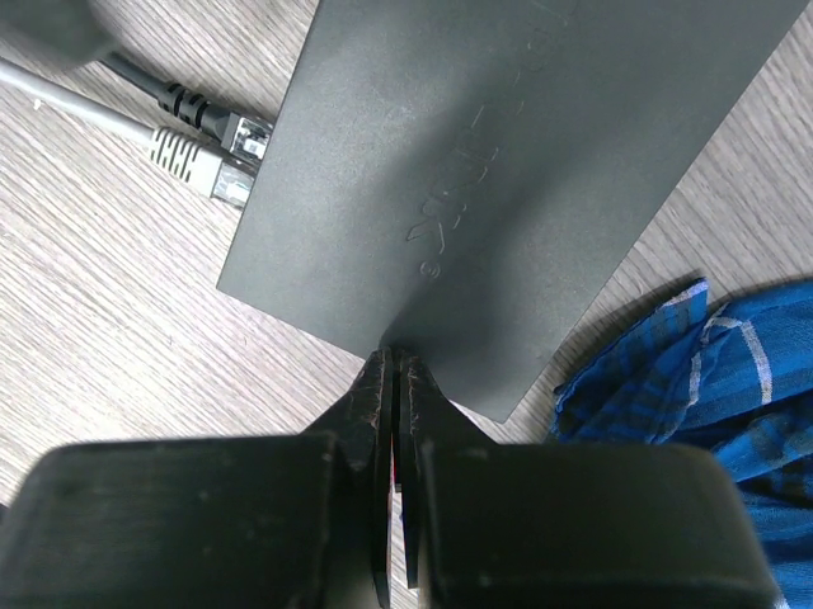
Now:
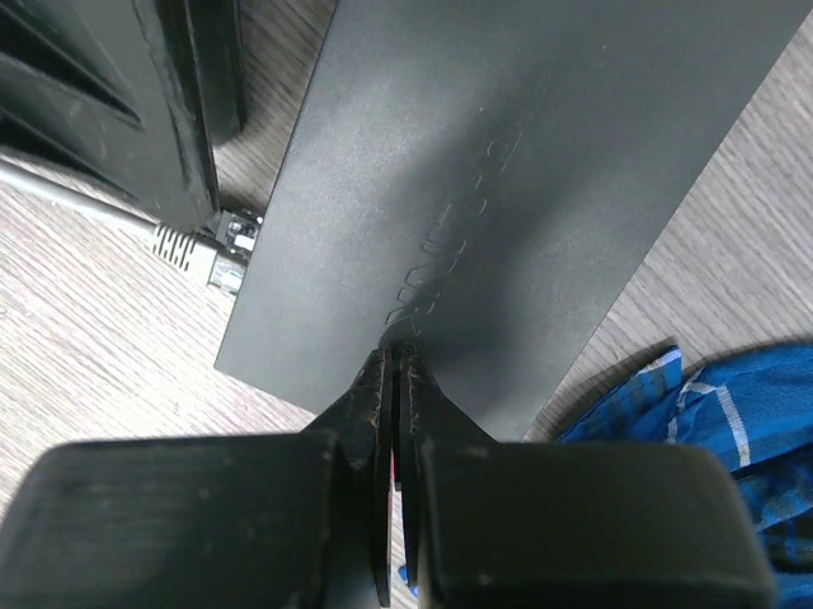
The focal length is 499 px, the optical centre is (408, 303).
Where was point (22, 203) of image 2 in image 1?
[1, 107]
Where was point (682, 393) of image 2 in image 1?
[706, 328]
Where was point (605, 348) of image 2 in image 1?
[628, 280]
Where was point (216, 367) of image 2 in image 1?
[219, 287]
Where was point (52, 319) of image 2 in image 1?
[34, 241]
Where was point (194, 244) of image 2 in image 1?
[197, 151]
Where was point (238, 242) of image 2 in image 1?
[246, 148]
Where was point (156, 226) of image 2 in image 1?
[155, 130]
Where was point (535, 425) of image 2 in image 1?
[549, 366]
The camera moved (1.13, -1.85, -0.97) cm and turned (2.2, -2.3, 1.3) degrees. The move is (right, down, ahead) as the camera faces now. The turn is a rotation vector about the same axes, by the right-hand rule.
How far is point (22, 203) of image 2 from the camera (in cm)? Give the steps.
Match in image 1: (1, 107)
Lens distortion: small
Corrected for the turn = (1, 107) rotated by (-2.2, 2.3, -1.3) degrees = (35, 143)
Parallax in y = 143 - 203 = -60 px
Pixels from centre = 143 - 303 = -160 px
Depth = (focal length * move down - pixels from centre * move ahead) / parallax = (499 * (-1.85) - (-160) * (-0.97)) / (-60) = (-923.15 - 155.2) / (-60) = -1078.35 / (-60) = 18.0 cm
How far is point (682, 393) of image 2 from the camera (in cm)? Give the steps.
Match in image 1: (706, 328)
Lens distortion: small
Corrected for the turn = (706, 328) rotated by (-2.2, 2.3, -1.3) degrees = (735, 341)
Parallax in x = 735 - 682 = 53 px
Pixels from centre = 735 - 408 = 327 px
Depth = (focal length * move right - pixels from centre * move ahead) / parallax = (499 * 1.13 - 327 * (-0.97)) / 53 = (563.87 - (-317.19)) / 53 = 881.06 / 53 = 16.6 cm
